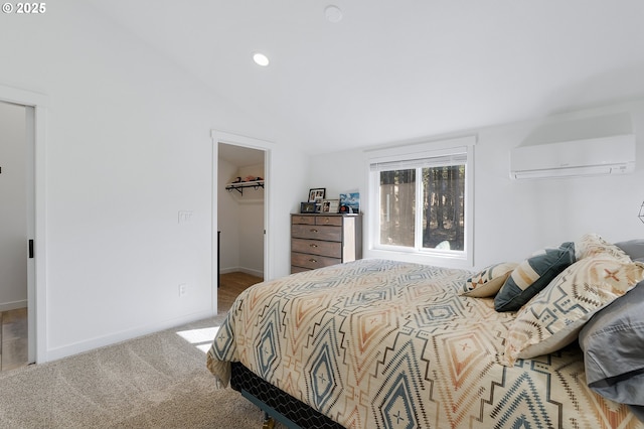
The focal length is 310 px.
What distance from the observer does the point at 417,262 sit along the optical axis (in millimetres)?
3520

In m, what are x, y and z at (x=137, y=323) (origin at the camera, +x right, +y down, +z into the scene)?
(-1.73, 1.02, 2.92)

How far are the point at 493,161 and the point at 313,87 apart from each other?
74.0 inches

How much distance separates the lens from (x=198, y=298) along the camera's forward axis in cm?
338

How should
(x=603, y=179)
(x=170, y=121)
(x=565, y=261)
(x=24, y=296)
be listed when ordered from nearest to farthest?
1. (x=565, y=261)
2. (x=603, y=179)
3. (x=170, y=121)
4. (x=24, y=296)

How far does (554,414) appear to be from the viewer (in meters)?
0.84

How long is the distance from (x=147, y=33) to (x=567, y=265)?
3612mm

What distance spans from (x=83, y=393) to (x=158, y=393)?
49 centimetres

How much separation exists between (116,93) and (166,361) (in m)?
2.34

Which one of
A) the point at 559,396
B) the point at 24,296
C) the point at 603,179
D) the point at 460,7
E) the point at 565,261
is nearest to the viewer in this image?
the point at 559,396

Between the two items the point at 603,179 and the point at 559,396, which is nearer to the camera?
the point at 559,396

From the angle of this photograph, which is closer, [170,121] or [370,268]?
[370,268]

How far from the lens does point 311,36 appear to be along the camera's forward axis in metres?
2.44

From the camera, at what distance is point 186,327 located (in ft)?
10.3

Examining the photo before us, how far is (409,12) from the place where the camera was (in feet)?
6.81

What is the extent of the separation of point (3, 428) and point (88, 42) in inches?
110

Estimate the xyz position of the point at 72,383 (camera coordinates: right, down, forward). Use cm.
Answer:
(-171, 116, 214)

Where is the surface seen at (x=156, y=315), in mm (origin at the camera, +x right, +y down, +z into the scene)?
(-1621, 990, 3053)

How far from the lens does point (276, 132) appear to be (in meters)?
4.05

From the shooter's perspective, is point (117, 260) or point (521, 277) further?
point (117, 260)

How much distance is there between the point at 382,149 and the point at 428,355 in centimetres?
300

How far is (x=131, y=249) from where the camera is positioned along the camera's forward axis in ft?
9.47

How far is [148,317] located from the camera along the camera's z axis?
300 centimetres
